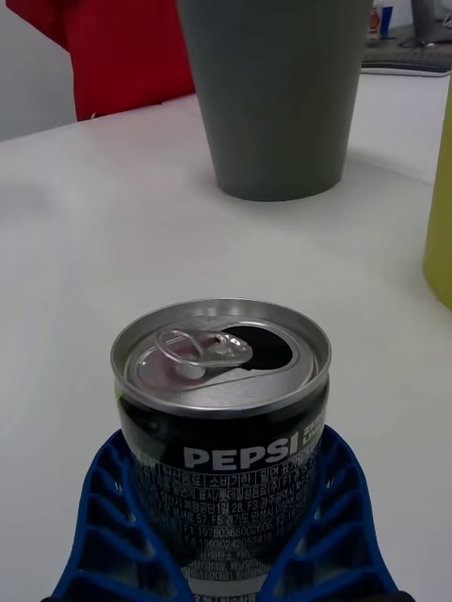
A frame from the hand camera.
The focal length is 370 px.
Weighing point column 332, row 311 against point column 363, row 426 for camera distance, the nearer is point column 363, row 426.
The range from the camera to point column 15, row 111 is 101 centimeters.
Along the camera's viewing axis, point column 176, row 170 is 53 centimeters out.
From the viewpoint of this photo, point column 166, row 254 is 34 centimeters away.
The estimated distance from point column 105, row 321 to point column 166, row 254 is 10 centimeters.
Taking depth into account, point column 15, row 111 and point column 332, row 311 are 113 centimeters apart.
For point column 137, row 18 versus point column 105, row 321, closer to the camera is point column 105, row 321.
